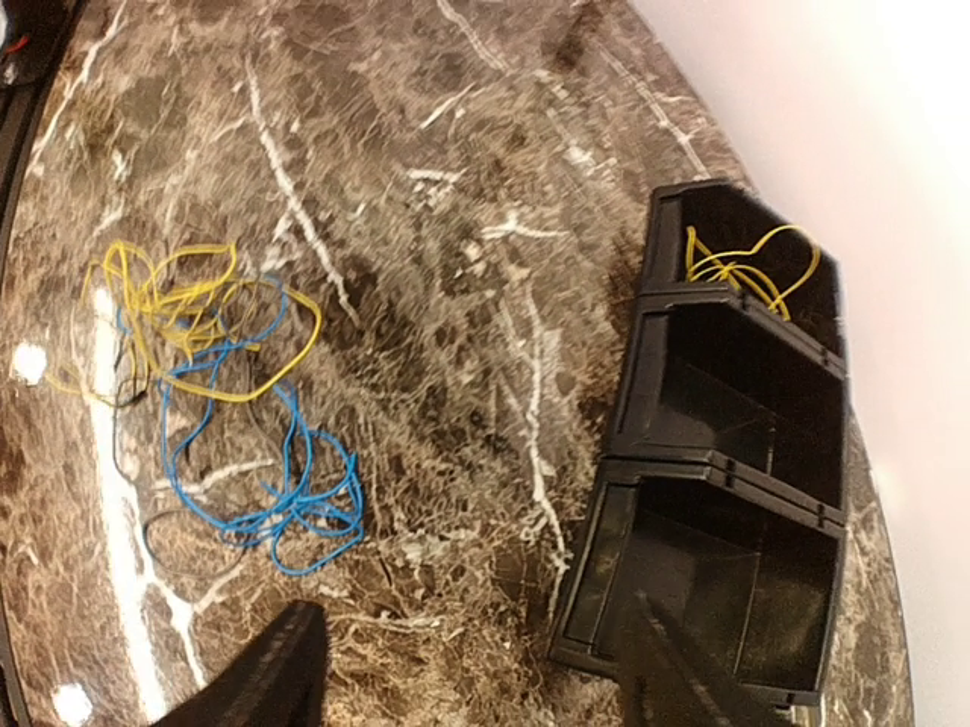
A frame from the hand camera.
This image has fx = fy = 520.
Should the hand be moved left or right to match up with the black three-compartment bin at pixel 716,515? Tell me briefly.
Right, I think.

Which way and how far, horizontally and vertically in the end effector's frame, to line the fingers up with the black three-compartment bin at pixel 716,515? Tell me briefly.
You'd move 0.150 m right and 0.120 m down.

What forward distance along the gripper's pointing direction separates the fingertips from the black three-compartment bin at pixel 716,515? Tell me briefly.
0.158 m forward.

